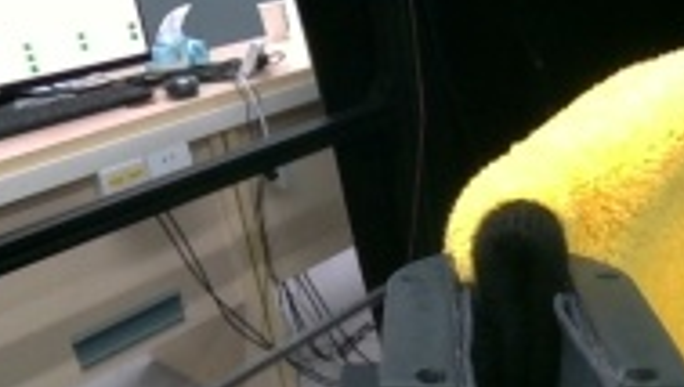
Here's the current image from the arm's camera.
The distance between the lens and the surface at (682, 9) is 1.11 metres.
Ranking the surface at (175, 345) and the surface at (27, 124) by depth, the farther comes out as the surface at (175, 345).
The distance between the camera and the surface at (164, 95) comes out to 1.53 metres.
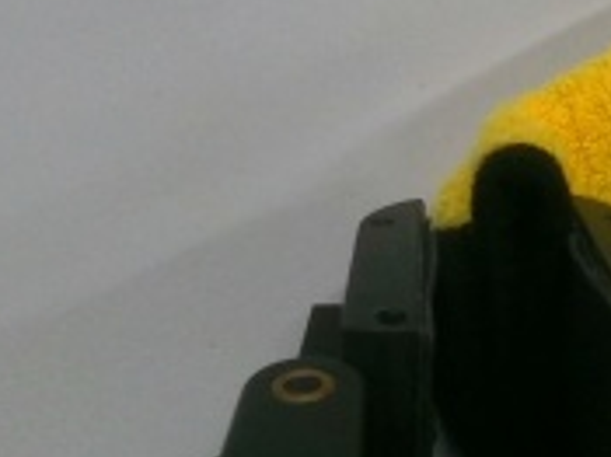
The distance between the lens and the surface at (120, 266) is 0.11 metres.
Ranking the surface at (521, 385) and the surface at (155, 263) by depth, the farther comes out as the surface at (155, 263).
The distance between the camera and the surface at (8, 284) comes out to 0.11 metres.
